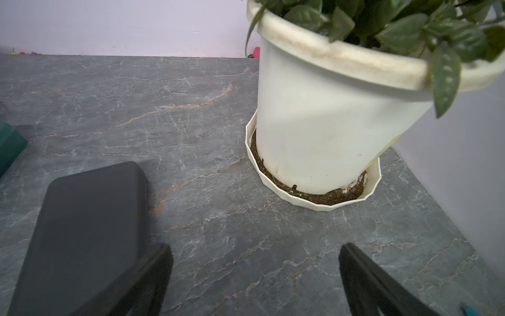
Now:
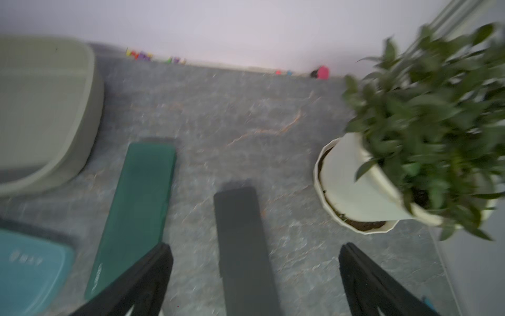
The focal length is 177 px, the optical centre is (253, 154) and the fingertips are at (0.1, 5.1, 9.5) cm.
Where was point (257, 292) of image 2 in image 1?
out of view
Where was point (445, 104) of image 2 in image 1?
out of view
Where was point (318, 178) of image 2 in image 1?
[252, 147]
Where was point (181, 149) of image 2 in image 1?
[39, 136]
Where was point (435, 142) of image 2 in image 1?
out of view
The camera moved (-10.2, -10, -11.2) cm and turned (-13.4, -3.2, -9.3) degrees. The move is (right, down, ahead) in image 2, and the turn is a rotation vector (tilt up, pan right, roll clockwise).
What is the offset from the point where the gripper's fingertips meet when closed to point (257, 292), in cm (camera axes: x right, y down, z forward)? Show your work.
In image 1: out of view, so can't triangulate
Depth: about 25.1 cm
Right of the camera: about 0.5 cm
Down from the camera: about 18.2 cm
From the fingertips = (right, down, depth) - fingertips = (0.5, 18.2, 25.1) - (0.1, 5.1, 9.5) = (0.4, 13.1, 15.6) cm
Between the fingers? no
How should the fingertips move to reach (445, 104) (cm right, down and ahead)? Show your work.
In image 1: out of view, so can't triangulate
Depth: about 13.8 cm
Right of the camera: about 15.0 cm
Down from the camera: about -3.6 cm
From the fingertips = (right, down, depth) - fingertips = (15.0, -3.6, 13.8) - (0.1, 5.1, 9.5) = (14.9, -8.7, 4.3) cm
Between the fingers? no
